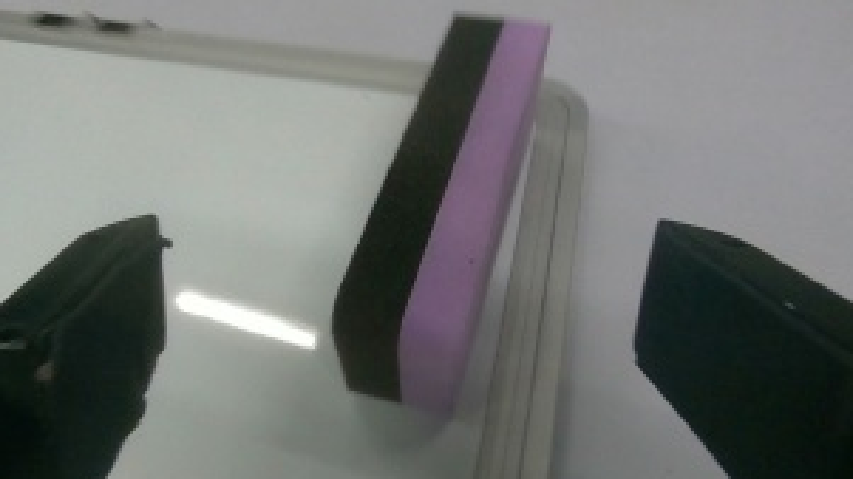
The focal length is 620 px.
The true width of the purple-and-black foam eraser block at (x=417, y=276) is 2.9 cm.
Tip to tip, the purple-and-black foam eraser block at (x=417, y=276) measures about 11.1 cm.
